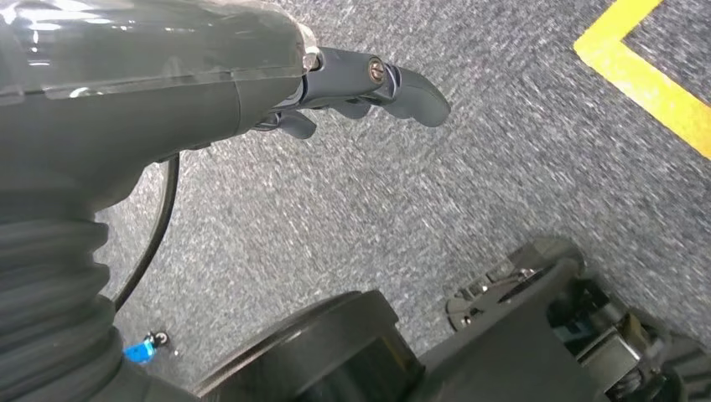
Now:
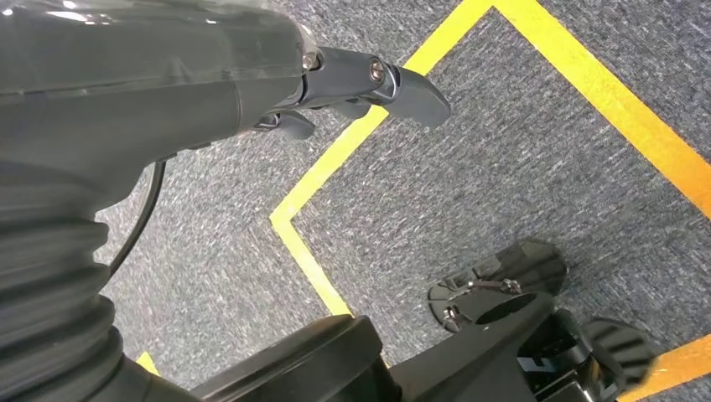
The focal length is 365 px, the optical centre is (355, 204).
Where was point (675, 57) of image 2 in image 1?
out of view
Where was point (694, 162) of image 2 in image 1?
out of view
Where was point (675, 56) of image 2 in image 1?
out of view
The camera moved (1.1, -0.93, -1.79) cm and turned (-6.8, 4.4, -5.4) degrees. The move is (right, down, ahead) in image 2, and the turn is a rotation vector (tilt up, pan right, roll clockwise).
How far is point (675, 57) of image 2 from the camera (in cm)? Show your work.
Match in image 1: out of view, so can't triangulate
Depth by eye ≈ 13.1 cm
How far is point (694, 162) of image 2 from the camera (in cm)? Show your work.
Match in image 1: out of view, so can't triangulate
Depth by eye ≈ 13.0 cm
